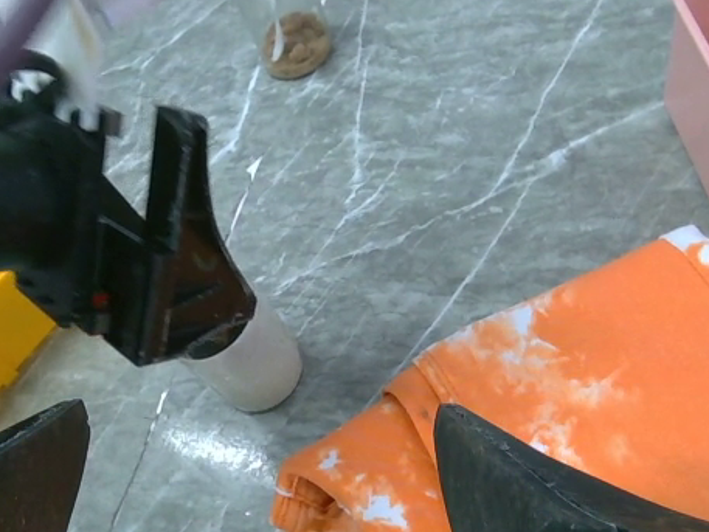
The orange cloth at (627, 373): still ahead of the fingertips after they advance 6.2 centimetres in the direction they face? Yes or no?
yes
Measure the sideways offset of the orange cloth from the jaws. (Unit: centimetres)
Taken left-right from the claw, the orange cloth is located 17.9 centimetres right.
Is the gripper going to be short of the small bottle at (278, 3) even after moving 100 centimetres in the direction it points? Yes or no?
no
